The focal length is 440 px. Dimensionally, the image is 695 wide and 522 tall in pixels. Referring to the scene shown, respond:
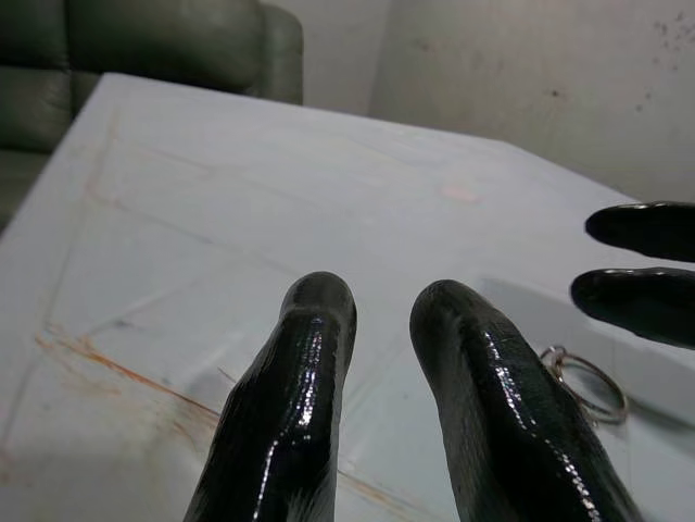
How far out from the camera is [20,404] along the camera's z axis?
0.494ft

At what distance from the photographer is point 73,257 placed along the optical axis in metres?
0.231

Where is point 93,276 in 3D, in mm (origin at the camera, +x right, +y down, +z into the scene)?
(-131, 9, 221)

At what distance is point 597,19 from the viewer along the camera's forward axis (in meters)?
0.891

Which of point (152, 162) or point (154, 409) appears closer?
point (154, 409)

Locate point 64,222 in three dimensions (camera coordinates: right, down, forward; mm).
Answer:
(-173, -22, 261)

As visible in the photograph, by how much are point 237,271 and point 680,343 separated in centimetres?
21.5

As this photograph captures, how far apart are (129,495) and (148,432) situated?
23 millimetres

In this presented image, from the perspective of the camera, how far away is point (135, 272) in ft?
0.761

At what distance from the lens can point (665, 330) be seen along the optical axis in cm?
17.3

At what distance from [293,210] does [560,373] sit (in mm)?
222

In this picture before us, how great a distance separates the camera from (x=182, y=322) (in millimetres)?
206

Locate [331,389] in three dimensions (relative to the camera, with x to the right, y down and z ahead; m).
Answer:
(-0.003, 0.019, 0.064)

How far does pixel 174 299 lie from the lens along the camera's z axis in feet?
0.719

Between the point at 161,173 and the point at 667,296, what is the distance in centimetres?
35.0

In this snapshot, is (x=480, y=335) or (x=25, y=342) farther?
(x=25, y=342)

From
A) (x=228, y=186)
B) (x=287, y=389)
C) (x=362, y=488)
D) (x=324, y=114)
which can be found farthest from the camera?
(x=324, y=114)

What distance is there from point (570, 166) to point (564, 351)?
80.9cm

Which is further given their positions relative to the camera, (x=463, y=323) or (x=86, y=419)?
(x=86, y=419)

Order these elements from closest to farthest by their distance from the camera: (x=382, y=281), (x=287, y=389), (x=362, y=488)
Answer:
(x=287, y=389), (x=362, y=488), (x=382, y=281)

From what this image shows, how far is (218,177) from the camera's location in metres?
0.379

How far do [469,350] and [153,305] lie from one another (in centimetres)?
18.2

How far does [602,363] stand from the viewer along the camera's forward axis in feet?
0.822
